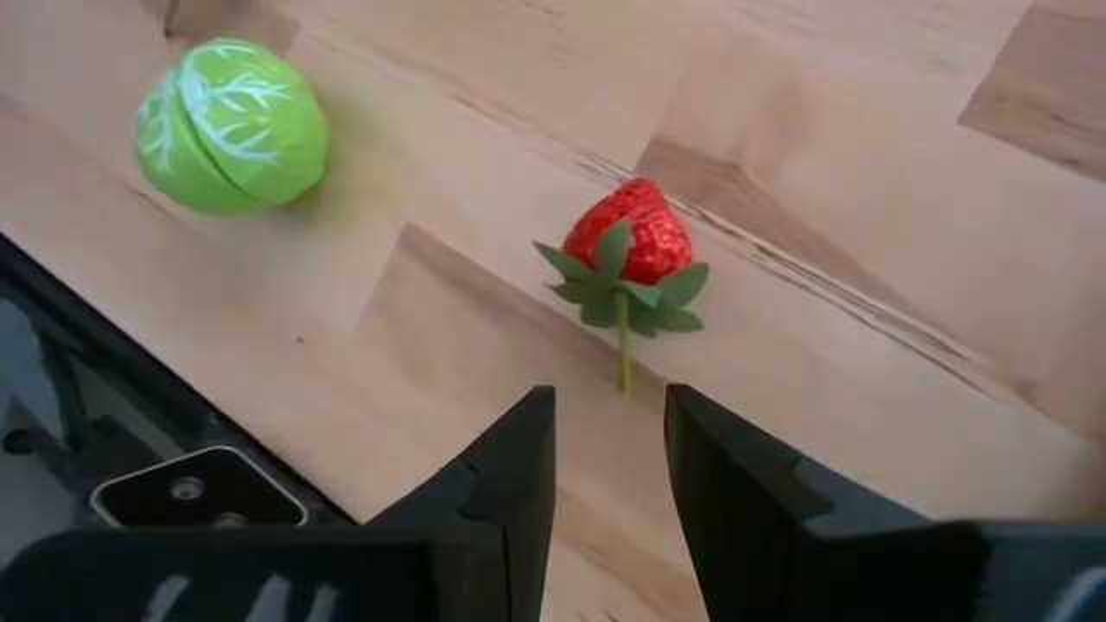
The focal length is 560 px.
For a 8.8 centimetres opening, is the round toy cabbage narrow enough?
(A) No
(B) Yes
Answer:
B
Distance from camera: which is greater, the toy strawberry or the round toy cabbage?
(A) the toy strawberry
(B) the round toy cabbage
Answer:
B
